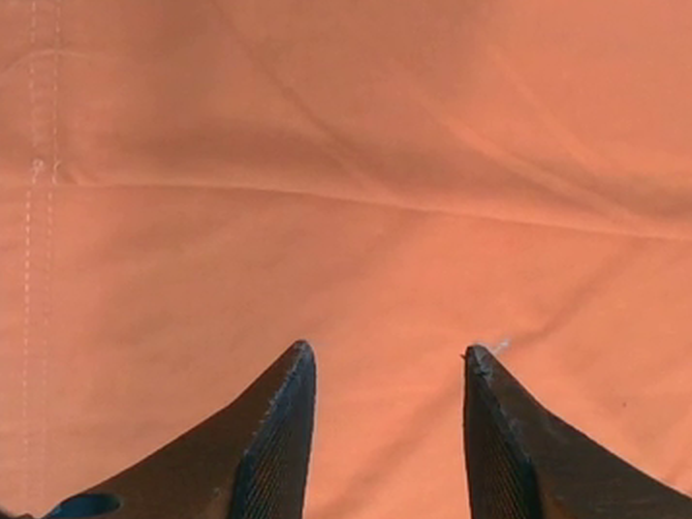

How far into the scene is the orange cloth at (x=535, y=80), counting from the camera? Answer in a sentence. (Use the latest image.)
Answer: The range from the camera to the orange cloth at (x=535, y=80) is 253 mm.
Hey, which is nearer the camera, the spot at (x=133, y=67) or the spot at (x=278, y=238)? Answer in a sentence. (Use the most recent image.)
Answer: Comparing the spot at (x=133, y=67) and the spot at (x=278, y=238), the smaller distance from the camera belongs to the spot at (x=133, y=67).
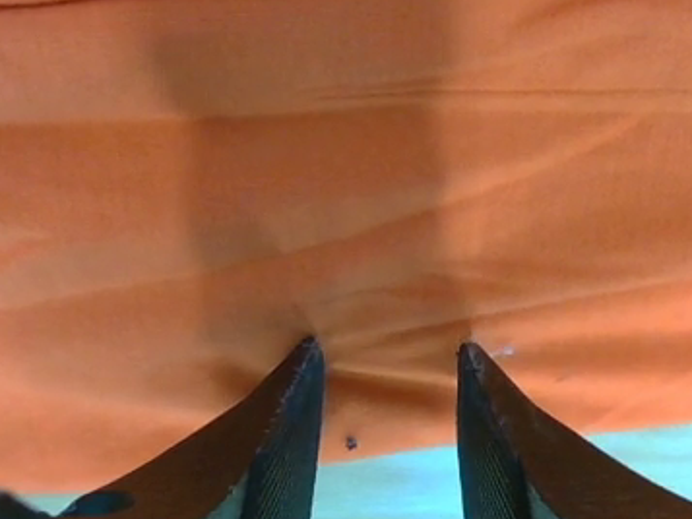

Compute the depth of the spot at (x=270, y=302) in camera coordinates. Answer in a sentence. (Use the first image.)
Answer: The spot at (x=270, y=302) has a depth from the camera of 266 mm.
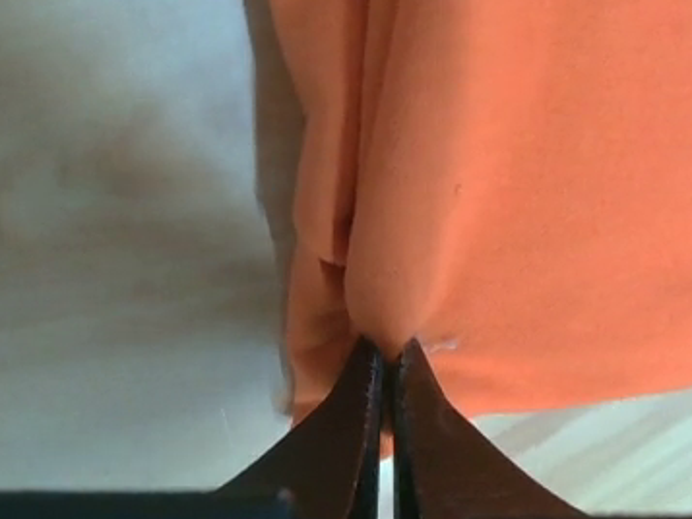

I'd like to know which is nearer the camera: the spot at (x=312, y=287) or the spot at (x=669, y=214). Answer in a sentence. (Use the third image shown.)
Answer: Between the spot at (x=312, y=287) and the spot at (x=669, y=214), the lens is nearest to the spot at (x=312, y=287).
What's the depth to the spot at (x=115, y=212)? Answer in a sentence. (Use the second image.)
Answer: Seen from the camera, the spot at (x=115, y=212) lies at a depth of 125 mm.
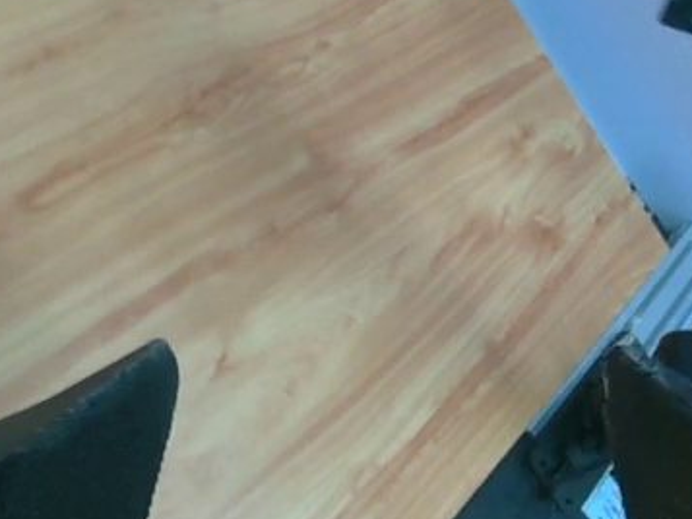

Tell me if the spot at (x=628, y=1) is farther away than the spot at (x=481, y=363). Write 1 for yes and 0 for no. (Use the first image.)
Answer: 1
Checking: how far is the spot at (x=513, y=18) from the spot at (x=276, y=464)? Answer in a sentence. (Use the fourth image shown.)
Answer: The straight-line distance between the spot at (x=513, y=18) and the spot at (x=276, y=464) is 532 mm.
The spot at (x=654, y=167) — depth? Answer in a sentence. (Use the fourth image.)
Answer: Looking through the camera, the spot at (x=654, y=167) is about 859 mm away.
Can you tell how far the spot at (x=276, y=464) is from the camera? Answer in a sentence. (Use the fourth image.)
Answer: The z-distance from the camera to the spot at (x=276, y=464) is 519 mm.
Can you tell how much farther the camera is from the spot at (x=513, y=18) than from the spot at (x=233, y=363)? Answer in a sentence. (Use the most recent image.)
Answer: How much farther the spot at (x=513, y=18) is than the spot at (x=233, y=363) from the camera: 269 mm.
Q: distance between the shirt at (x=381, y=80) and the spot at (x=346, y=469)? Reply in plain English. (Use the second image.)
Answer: Straight-line distance, the shirt at (x=381, y=80) to the spot at (x=346, y=469): 100 mm.
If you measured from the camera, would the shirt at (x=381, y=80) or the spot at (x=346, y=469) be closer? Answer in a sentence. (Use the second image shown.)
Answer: Between the shirt at (x=381, y=80) and the spot at (x=346, y=469), the lens is nearest to the shirt at (x=381, y=80).
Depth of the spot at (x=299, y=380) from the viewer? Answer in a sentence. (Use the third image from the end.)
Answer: The distance between the lens and the spot at (x=299, y=380) is 120 mm.
